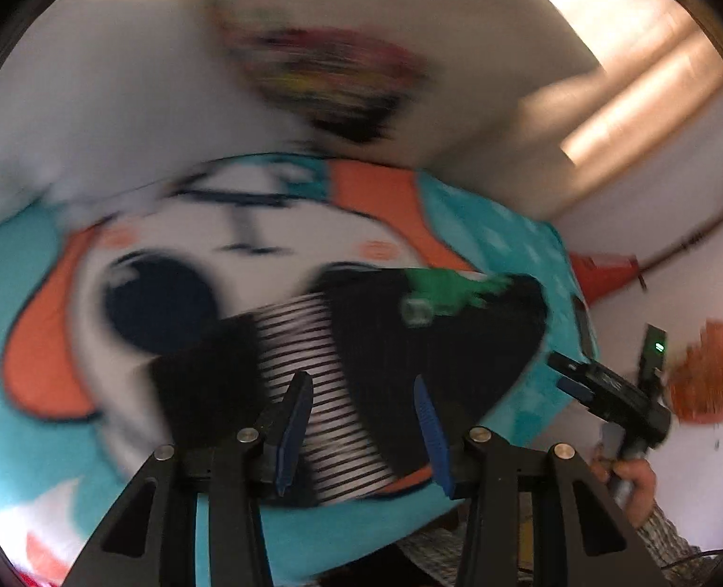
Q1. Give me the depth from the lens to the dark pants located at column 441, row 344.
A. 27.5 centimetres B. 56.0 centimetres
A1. A. 27.5 centimetres

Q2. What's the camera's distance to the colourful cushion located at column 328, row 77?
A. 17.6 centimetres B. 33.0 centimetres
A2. A. 17.6 centimetres

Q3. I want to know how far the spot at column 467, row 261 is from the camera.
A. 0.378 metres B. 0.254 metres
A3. A. 0.378 metres

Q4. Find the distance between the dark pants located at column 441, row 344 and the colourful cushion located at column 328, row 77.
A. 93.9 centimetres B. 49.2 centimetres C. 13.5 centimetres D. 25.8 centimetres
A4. D. 25.8 centimetres

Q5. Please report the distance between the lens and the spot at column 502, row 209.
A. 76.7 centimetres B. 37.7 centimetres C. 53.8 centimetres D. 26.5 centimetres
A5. C. 53.8 centimetres

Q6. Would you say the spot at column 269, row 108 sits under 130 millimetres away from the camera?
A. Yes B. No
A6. B. No

